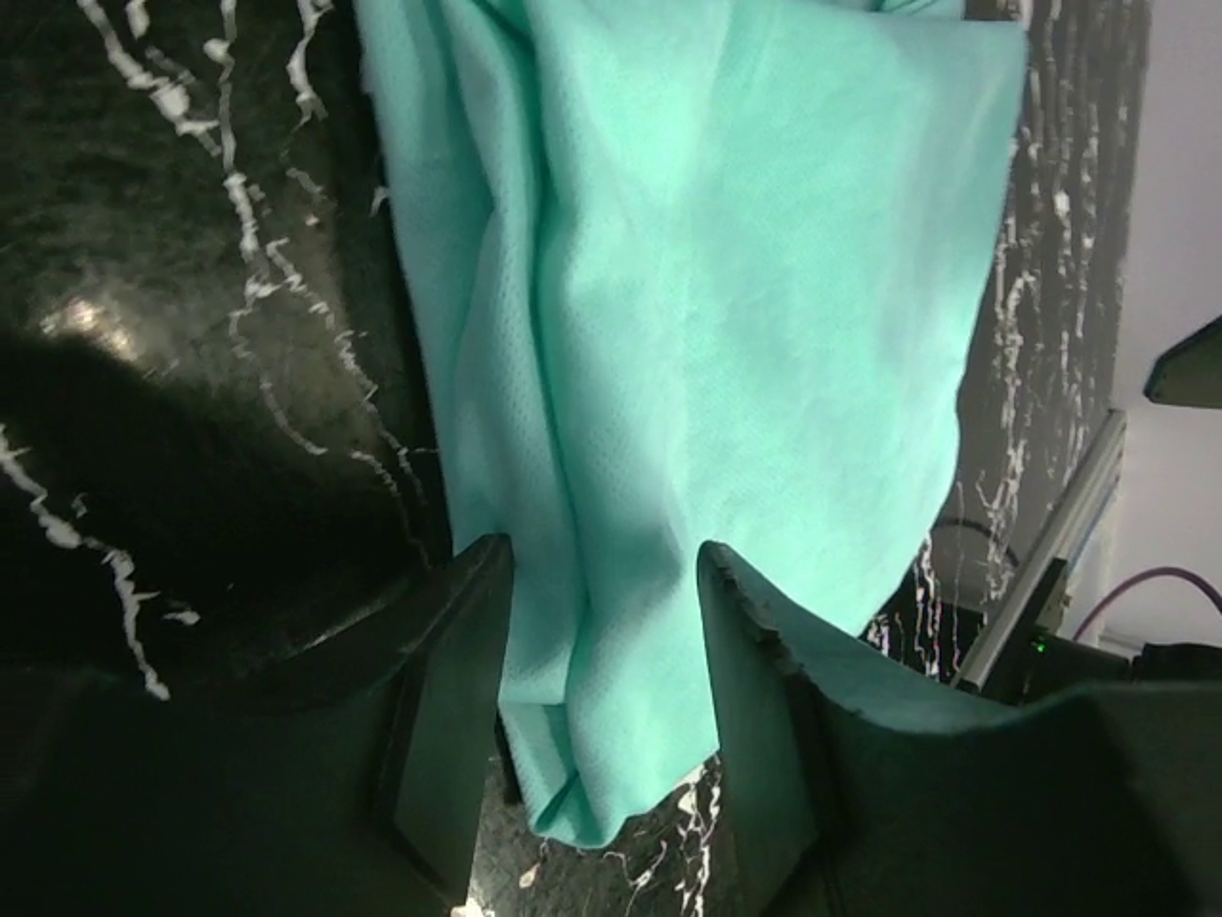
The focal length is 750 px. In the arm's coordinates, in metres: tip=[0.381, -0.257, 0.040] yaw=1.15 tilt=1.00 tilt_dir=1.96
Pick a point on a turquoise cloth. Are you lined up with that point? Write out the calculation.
Turquoise cloth: pixel (697, 224)
Spot straight below the gripper: (599, 560)
Offset right in the image ~ 0.037 m
Offset up in the image ~ 0.068 m
Image right, in the arm's axes = (cos(yaw), sin(yaw)) = (cos(1.15), sin(1.15)) = (0.408, 0.913)
Image up, in the arm's axes = (-sin(yaw), cos(yaw)) = (-0.913, 0.408)
Move = offset right * image right + offset up * image up = 0.037 * (0.408, 0.913) + 0.068 * (-0.913, 0.408) = (-0.047, 0.062) m
Goal = tip + move = (0.381, -0.257) + (-0.047, 0.062) = (0.334, -0.195) m
Length of the move = sqrt((-0.047)**2 + 0.062**2) = 0.078 m
Lined up (within 0.02 m)? 0.078 >= 0.02, so no
